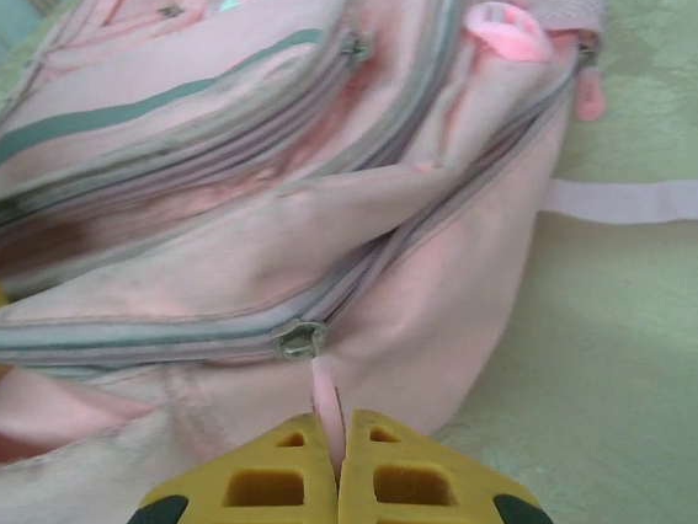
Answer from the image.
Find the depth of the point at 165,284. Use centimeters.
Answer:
13.8 centimeters
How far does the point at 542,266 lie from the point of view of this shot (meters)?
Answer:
0.243 meters
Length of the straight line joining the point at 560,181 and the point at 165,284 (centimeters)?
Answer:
21.7 centimeters
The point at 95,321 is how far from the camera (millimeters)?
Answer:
137 millimeters
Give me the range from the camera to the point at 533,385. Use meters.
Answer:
0.216 meters
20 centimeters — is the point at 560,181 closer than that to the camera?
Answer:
no
